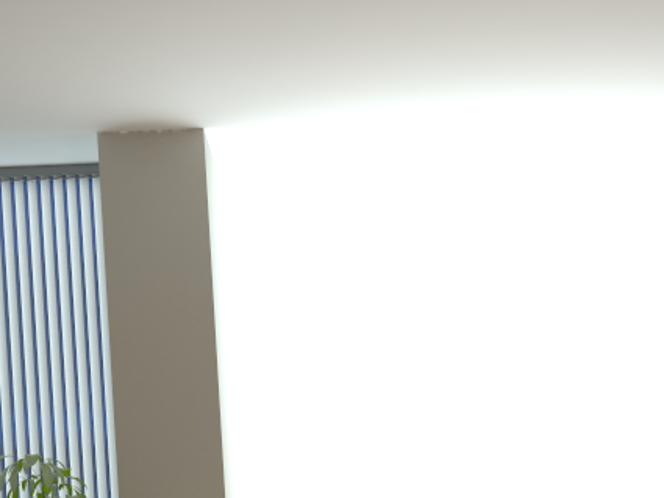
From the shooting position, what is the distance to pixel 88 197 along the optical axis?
355 inches

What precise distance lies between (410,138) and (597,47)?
2015 mm

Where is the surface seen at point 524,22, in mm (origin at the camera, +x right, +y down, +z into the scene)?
(872, -1011, 6374)

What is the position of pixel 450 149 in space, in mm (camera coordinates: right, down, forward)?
(770, -634, 9023)

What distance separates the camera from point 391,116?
805cm

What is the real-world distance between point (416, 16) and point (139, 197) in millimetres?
2475

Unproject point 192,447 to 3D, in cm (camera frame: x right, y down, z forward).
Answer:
(-80, 114, 788)

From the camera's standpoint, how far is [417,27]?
251 inches

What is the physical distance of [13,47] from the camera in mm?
6434

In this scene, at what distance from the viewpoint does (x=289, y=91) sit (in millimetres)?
7402

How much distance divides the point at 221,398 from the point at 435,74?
2291mm

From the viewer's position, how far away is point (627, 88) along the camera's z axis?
7.65 meters

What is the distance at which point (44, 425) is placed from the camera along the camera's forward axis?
884 cm

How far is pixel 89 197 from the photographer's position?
9.08m

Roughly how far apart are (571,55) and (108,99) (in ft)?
7.82

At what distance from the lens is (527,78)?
7.36 metres

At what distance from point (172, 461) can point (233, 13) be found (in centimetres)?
288
